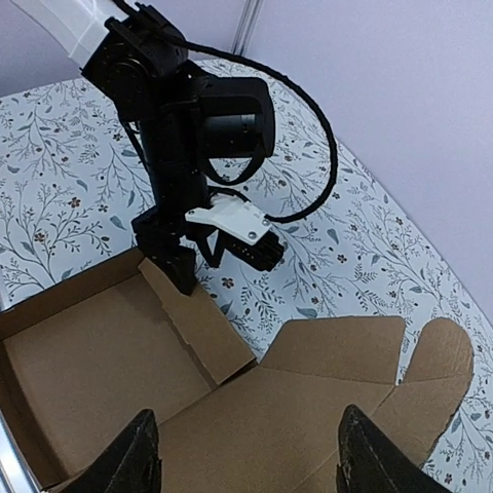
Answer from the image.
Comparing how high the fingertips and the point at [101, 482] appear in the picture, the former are higher.
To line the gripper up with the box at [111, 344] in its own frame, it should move 157 mm to the left and 181 mm down.
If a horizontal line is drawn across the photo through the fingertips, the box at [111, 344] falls above it.
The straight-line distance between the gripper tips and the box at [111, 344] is 337 mm.
